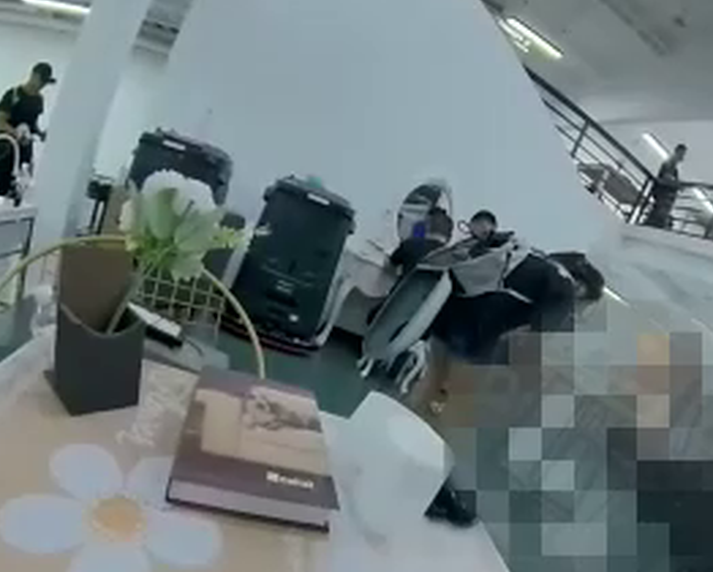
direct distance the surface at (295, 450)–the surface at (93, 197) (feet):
9.7
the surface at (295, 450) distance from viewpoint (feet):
1.3
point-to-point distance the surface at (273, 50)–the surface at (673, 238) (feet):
15.8
